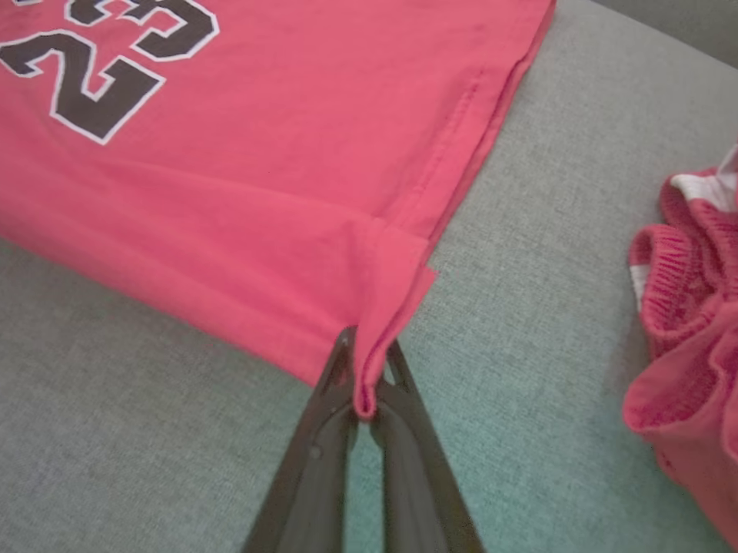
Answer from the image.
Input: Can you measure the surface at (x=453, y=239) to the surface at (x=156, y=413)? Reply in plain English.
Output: roughly 13 cm
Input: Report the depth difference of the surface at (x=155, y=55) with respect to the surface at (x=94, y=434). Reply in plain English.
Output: Roughly 6 cm farther from the camera.
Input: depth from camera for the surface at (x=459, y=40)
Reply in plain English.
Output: The camera is 20 cm from the surface at (x=459, y=40).
